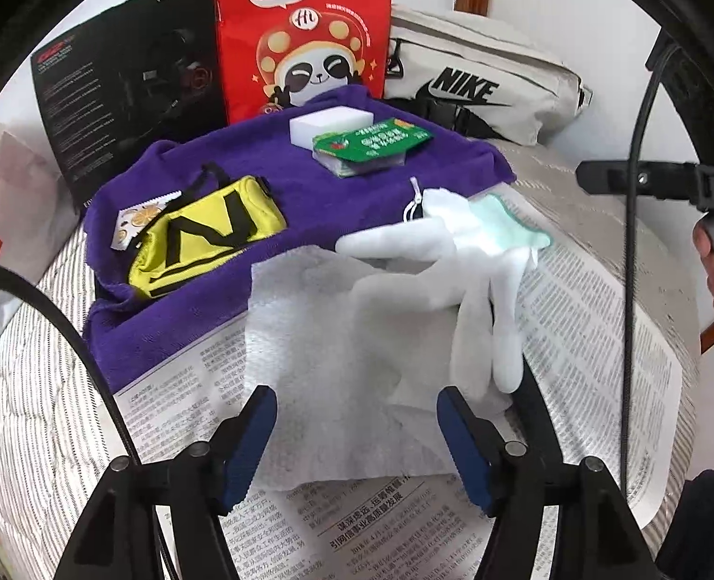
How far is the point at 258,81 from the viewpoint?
263 mm

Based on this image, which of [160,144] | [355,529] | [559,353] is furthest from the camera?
[160,144]

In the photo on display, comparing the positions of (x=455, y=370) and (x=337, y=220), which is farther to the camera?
(x=337, y=220)

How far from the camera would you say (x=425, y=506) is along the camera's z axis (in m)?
0.097

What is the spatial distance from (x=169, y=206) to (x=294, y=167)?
119 mm

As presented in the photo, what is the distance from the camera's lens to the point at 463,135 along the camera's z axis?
1.164 feet

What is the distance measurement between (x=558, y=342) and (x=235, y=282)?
0.621ft

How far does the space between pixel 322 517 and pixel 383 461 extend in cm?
3.7

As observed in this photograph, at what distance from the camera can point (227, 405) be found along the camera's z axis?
4.73 inches

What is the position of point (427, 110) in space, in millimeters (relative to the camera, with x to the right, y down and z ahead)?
(100, -260, 354)

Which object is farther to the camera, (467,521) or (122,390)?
(122,390)

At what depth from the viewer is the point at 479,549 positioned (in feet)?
0.265

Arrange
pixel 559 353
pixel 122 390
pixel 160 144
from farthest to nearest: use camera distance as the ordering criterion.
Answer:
pixel 160 144, pixel 559 353, pixel 122 390

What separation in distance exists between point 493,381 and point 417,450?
51 millimetres

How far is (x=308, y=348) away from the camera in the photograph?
143 mm

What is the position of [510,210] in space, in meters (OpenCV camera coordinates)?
(0.137, -0.074, 0.230)

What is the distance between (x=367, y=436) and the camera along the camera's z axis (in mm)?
117

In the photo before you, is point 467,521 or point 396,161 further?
point 396,161

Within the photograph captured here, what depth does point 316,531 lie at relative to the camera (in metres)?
0.088

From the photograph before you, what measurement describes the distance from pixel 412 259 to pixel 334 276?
46 mm

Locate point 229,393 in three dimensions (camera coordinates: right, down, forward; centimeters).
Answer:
(-6.1, 4.8, 12.4)

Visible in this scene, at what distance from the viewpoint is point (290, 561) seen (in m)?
0.077

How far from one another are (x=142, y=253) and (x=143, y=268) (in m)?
0.010
